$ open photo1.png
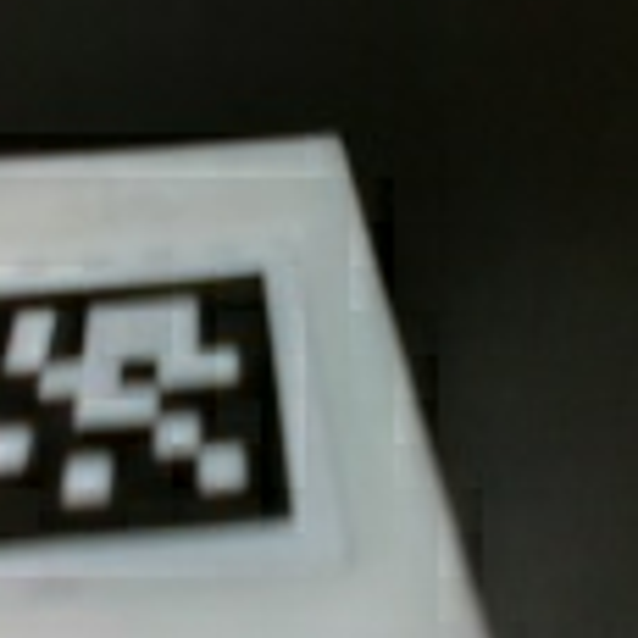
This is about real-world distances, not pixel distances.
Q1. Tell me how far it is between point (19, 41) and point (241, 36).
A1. Around 0.021 meters, point to point.

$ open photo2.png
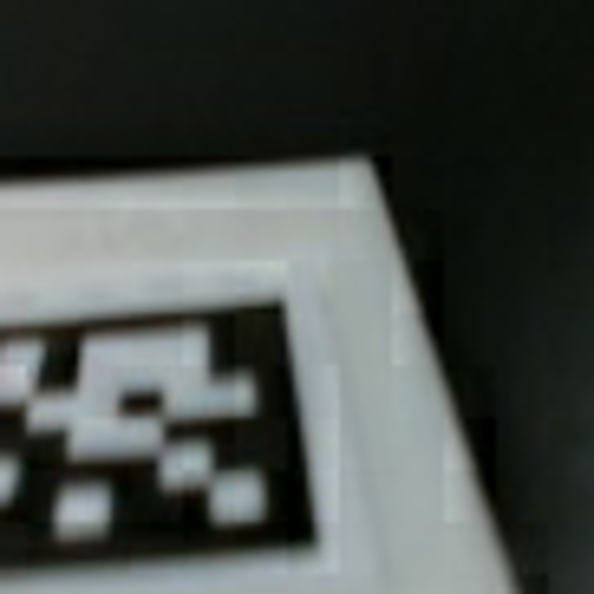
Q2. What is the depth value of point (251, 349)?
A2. Its depth is about 0.072 meters.

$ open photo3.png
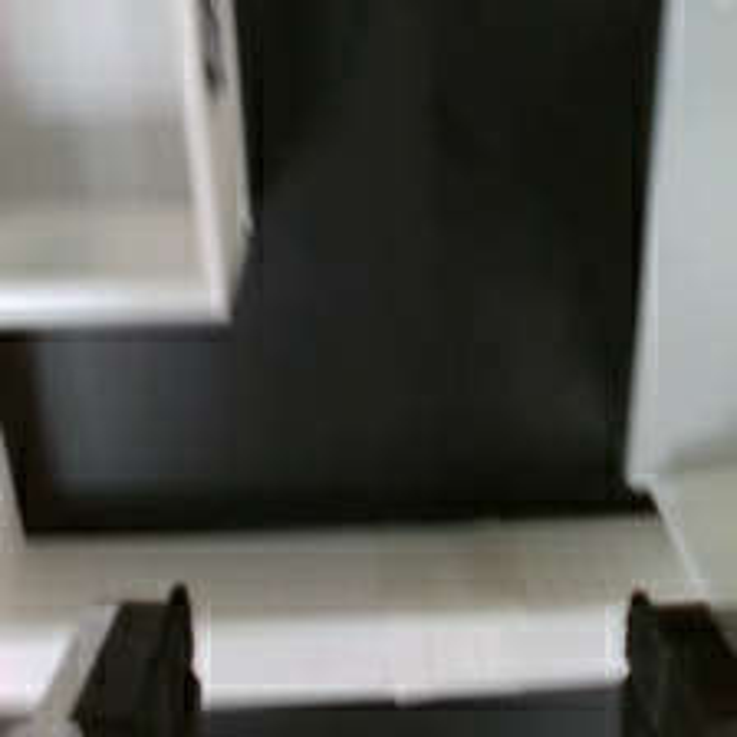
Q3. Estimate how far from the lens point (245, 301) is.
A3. Roughly 0.196 meters from the viewpoint.

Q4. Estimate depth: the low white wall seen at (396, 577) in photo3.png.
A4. Depth: 0.206 meters.

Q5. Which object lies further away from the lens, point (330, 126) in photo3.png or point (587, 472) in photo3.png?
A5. I think point (587, 472) in photo3.png.

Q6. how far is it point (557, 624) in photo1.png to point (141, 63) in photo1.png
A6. It comes to 0.058 meters.

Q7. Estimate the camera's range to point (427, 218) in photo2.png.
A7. Around 0.087 meters.

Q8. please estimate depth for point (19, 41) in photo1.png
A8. About 0.082 meters from the camera.

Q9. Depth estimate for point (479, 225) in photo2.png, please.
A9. Estimated at 0.087 meters.

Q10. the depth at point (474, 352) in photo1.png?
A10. Close to 0.094 meters.

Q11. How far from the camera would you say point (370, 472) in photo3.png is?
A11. Its depth is about 0.217 meters.

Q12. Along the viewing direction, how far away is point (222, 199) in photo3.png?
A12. 0.158 meters from the camera.

